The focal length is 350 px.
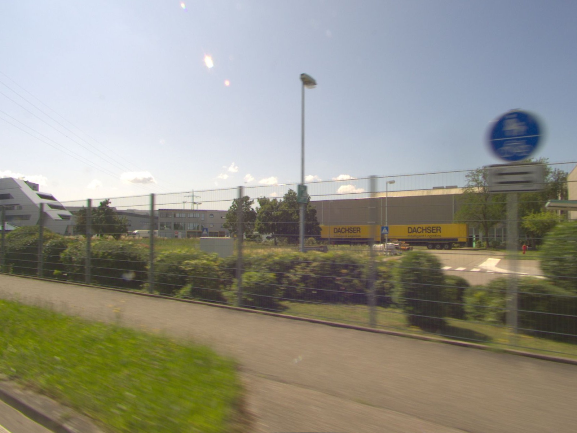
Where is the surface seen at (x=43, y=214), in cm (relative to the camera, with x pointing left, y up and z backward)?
(707, 5, -1060)

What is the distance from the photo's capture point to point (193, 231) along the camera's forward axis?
23.0 feet

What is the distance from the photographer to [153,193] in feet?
25.6

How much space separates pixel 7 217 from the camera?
1197 cm

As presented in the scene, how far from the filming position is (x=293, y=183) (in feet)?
18.9

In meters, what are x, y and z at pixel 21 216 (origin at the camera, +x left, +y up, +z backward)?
(8.15, -0.01, -11.28)

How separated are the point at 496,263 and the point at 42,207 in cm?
3263

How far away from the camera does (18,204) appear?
1147cm

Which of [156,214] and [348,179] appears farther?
[156,214]

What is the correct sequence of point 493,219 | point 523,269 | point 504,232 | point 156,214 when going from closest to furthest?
1. point 156,214
2. point 523,269
3. point 493,219
4. point 504,232

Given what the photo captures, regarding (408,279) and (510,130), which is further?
(408,279)

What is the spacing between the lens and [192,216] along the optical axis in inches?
274

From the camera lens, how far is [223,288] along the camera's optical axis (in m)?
9.53

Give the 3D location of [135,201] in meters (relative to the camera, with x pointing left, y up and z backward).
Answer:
(3.45, 0.32, -8.18)

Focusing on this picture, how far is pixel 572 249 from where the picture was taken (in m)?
5.81

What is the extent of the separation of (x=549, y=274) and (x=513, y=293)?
0.98 metres

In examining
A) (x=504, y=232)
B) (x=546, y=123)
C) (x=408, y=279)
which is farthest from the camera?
(x=504, y=232)

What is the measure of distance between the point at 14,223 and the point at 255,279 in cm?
887

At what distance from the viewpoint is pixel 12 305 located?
19.4 ft

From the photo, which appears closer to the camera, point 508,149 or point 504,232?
point 508,149

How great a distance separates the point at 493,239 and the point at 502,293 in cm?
6944

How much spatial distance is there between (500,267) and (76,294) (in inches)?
1121

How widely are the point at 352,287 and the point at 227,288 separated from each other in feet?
11.5
